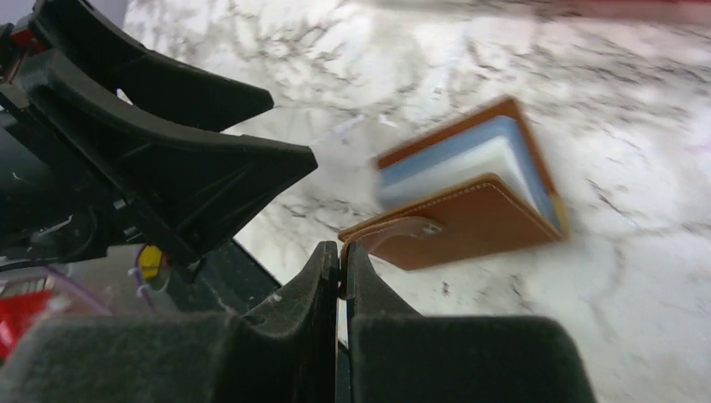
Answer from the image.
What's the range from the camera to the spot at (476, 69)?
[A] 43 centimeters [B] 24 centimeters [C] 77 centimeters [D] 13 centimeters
B
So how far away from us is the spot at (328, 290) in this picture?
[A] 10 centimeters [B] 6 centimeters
A
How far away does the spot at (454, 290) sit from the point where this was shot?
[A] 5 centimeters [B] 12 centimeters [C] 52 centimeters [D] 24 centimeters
D
